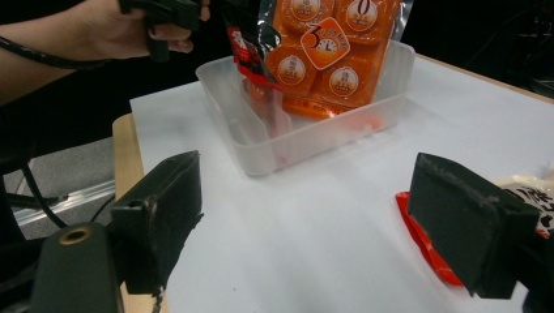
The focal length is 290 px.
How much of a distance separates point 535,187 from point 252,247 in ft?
0.852

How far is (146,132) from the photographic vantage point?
0.420 meters

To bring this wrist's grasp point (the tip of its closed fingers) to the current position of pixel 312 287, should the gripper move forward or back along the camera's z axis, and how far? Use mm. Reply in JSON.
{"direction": "forward", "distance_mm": 105}

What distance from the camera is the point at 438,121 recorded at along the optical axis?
0.363 m

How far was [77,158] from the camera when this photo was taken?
1526 millimetres

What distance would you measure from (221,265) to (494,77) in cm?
165.1

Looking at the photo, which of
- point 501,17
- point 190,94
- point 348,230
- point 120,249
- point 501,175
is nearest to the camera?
point 120,249

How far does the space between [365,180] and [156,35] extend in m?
0.277

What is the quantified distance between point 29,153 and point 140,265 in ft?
1.523

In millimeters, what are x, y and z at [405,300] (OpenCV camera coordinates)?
(93, 104, 203)

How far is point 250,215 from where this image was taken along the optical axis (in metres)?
0.279

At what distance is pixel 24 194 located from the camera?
4.327ft

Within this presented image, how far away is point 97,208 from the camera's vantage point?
4.049 ft

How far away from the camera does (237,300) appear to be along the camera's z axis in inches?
8.51

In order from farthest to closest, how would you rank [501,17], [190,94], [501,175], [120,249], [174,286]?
1. [501,17]
2. [190,94]
3. [501,175]
4. [174,286]
5. [120,249]

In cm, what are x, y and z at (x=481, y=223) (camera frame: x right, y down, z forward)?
(4.7, 1.6, 6.5)

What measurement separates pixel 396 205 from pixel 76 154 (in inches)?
69.66

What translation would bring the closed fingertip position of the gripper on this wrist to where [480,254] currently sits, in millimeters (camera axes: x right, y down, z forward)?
(39, 17, -47)

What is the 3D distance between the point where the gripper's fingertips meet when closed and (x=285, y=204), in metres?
0.178

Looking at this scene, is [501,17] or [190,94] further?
[501,17]

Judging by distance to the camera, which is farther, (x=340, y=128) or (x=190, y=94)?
(x=190, y=94)

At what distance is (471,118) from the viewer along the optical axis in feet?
1.185

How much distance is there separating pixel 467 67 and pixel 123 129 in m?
1.516

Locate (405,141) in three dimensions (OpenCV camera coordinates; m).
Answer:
(0.155, -0.017, 0.340)

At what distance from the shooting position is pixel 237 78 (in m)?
0.372

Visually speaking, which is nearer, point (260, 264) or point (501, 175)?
point (260, 264)

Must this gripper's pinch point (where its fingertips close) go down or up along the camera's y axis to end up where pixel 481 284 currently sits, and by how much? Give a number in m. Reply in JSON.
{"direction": "down", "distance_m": 0.024}
